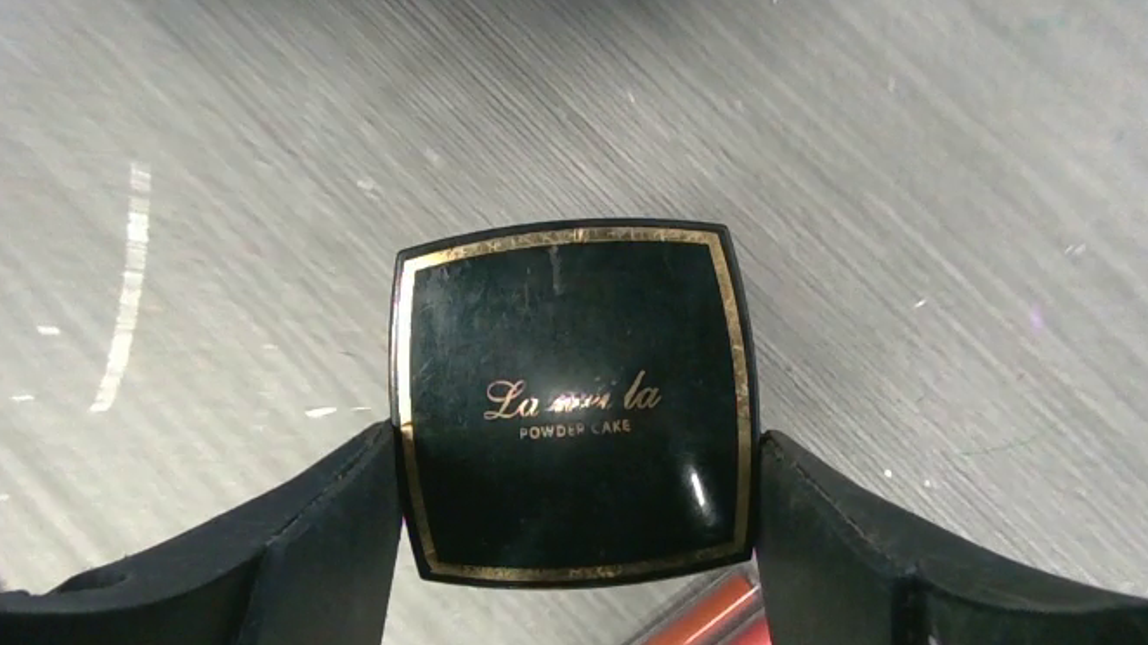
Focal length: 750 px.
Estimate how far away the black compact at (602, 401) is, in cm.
13.6
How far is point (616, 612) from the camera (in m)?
0.227
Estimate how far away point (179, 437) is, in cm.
23.6
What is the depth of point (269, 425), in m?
0.234
